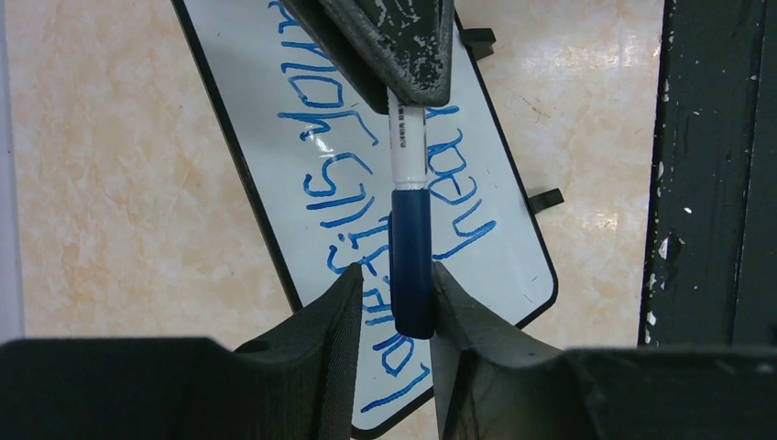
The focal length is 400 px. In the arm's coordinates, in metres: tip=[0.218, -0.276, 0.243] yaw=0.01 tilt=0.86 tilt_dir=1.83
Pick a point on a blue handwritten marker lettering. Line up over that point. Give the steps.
Blue handwritten marker lettering: pixel (319, 80)
Going straight down, the gripper lands at: (445, 239)
Gap right in the picture ≈ -0.075 m
Gap up in the picture ≈ 0.102 m
Picture right, in the arm's axes = (cos(yaw), sin(yaw)) = (cos(0.01), sin(0.01)) = (1.000, 0.010)
Picture up, in the arm's axes = (-sin(yaw), cos(yaw)) = (-0.010, 1.000)
Move = gap right × picture right + gap up × picture up = -0.075 × (1.000, 0.010) + 0.102 × (-0.010, 1.000) = (-0.076, 0.101) m
New position = tip + move = (0.218, -0.276) + (-0.076, 0.101) = (0.142, -0.175) m
Length of the move = √((-0.076)² + 0.101²) = 0.126 m
Lined up before the move (within 0.02 m)? 0.126 ≥ 0.02, so no
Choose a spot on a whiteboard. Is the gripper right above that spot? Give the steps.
Whiteboard: pixel (306, 135)
Going straight down, the gripper lands at: (445, 239)
Gap right in the picture ≈ -0.076 m
Gap up in the picture ≈ 0.066 m
Picture right, in the arm's axes = (cos(yaw), sin(yaw)) = (cos(0.01), sin(0.01)) = (1.000, 0.010)
Picture up, in the arm's axes = (-sin(yaw), cos(yaw)) = (-0.010, 1.000)
Move = gap right × picture right + gap up × picture up = -0.076 × (1.000, 0.010) + 0.066 × (-0.010, 1.000) = (-0.077, 0.065) m
New position = tip + move = (0.218, -0.276) + (-0.077, 0.065) = (0.141, -0.211) m
Length of the move = √((-0.077)² + 0.065²) = 0.101 m
Lined up (within 0.02 m)? 0.101 ≥ 0.02, so no
